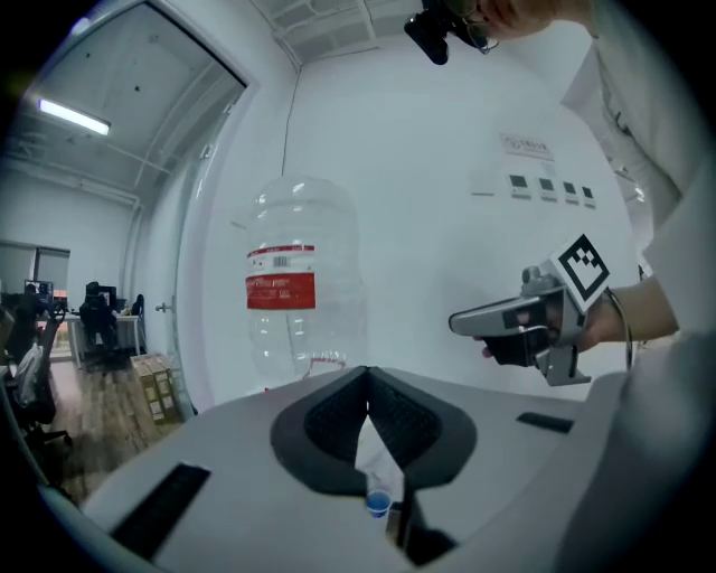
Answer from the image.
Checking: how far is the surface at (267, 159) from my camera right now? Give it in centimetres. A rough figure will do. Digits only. 73
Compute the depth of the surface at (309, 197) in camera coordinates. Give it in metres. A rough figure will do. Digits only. 0.27
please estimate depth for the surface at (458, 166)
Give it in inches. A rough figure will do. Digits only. 19
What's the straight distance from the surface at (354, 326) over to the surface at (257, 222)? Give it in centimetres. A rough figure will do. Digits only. 42
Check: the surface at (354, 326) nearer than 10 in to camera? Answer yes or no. No
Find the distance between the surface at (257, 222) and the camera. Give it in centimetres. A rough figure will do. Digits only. 27
